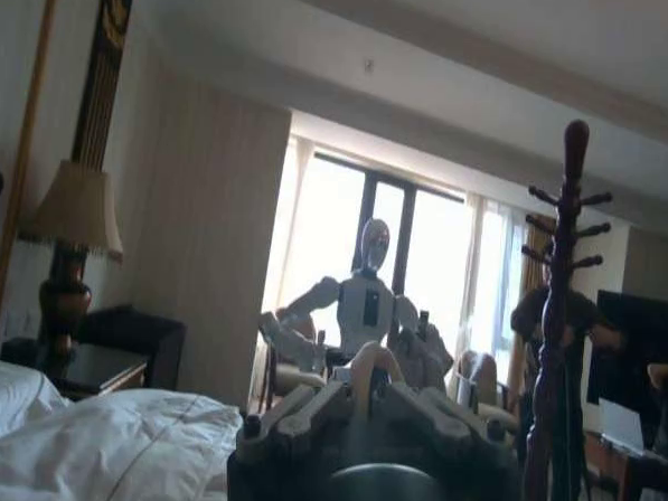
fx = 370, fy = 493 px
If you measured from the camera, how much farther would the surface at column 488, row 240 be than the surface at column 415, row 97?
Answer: 5.3 feet
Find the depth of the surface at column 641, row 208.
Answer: 13.4 feet
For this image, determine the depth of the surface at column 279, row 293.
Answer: 14.4 feet
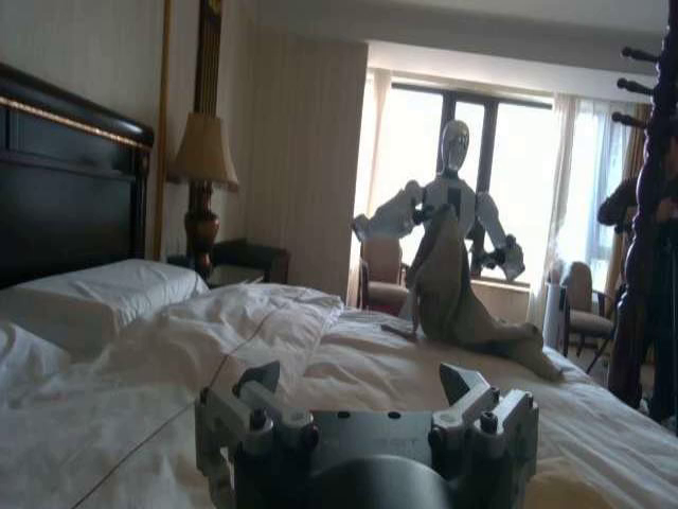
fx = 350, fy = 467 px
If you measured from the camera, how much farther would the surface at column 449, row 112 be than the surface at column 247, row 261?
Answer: 5.9 feet
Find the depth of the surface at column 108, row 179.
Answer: 5.2 feet
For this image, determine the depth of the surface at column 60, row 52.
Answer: 4.4 feet
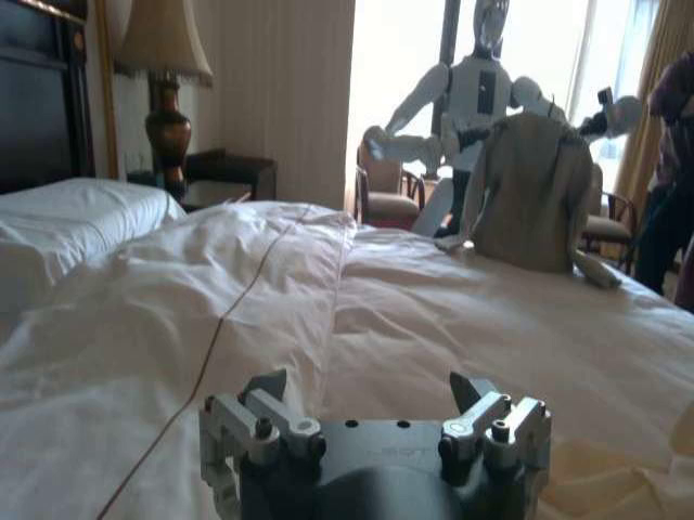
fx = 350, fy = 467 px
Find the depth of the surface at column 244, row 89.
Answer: 10.1 feet
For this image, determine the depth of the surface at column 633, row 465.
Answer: 1.6 feet
